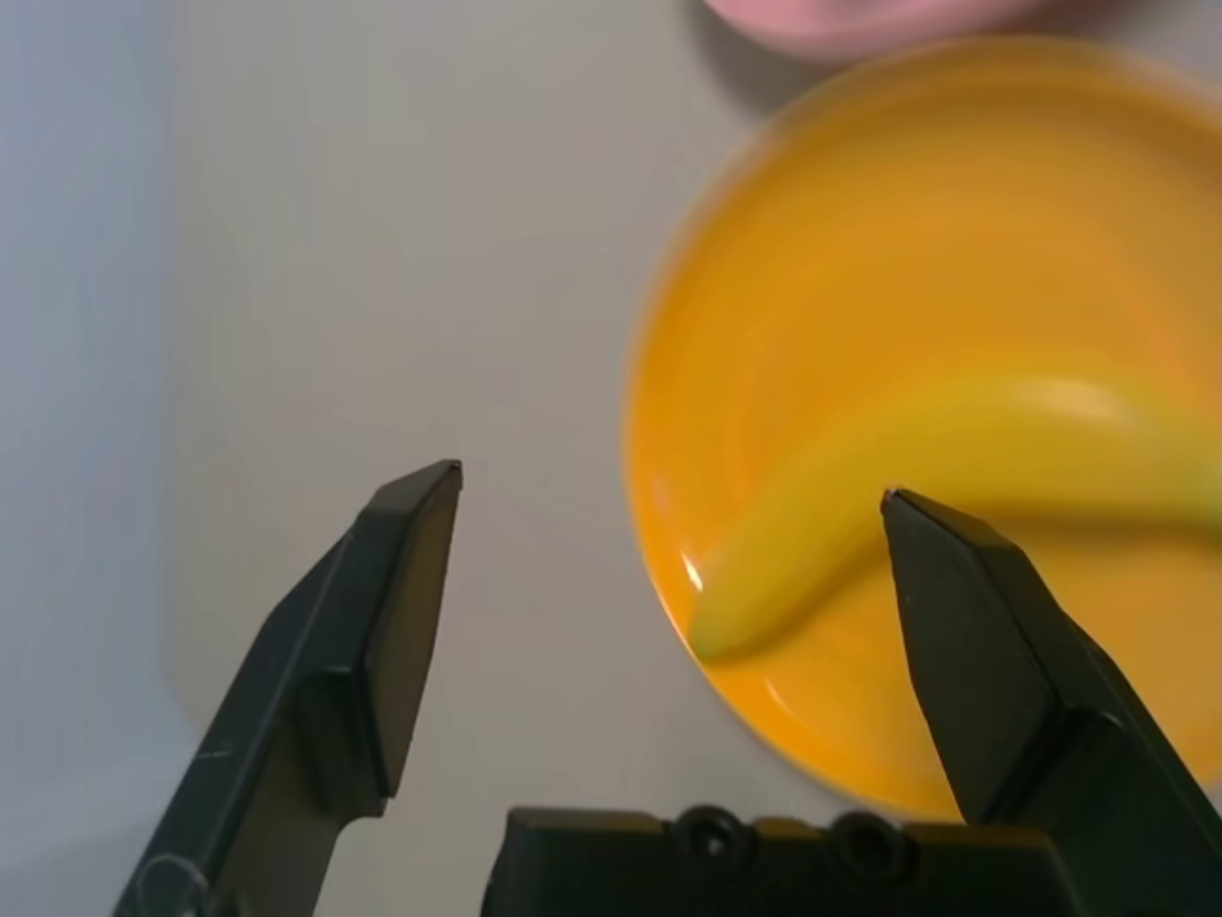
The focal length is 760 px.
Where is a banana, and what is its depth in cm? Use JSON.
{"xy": [1024, 447], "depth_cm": 17.1}
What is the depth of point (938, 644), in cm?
10.3
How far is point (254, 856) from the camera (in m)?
0.07
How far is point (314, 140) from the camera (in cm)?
42.5
